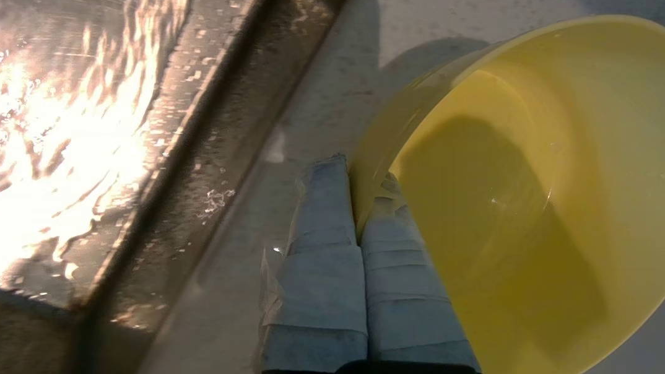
What distance is the point at <4, 258> from the camera at?
Answer: around 313 millimeters
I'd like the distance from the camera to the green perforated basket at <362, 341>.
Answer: no green perforated basket visible
Give a pixel on the counter, and its distance along the optical axis in mm.
Answer: <309, 92>, 187 millimeters
